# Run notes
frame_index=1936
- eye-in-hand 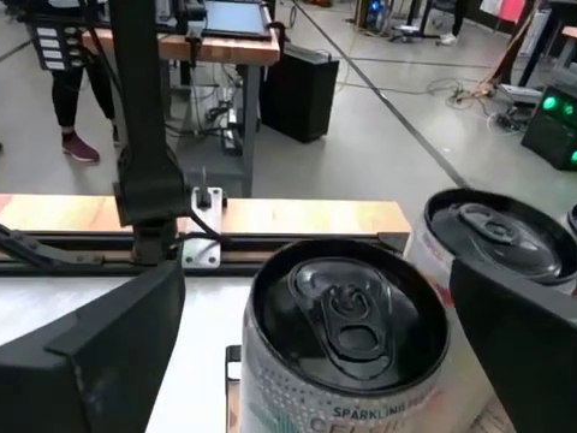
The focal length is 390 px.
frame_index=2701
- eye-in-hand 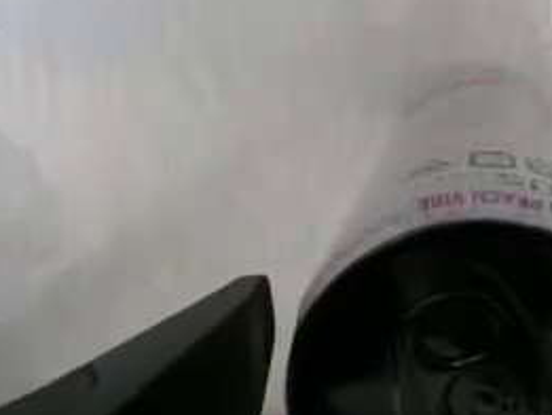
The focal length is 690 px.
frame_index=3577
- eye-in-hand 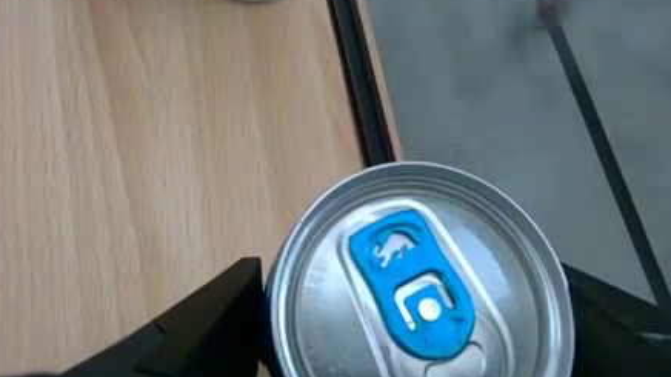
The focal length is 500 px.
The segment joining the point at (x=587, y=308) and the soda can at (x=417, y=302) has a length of 28 mm.
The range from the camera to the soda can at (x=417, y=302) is 83 mm.
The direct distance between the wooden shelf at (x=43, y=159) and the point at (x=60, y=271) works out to 47 mm.
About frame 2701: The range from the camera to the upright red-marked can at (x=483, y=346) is 91 mm.
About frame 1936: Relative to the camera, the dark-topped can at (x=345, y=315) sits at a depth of 115 mm.
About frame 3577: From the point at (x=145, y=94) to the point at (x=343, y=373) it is 184 mm.
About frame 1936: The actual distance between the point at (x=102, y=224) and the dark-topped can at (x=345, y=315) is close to 552 mm.
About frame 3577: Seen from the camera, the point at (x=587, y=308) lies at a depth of 81 mm.
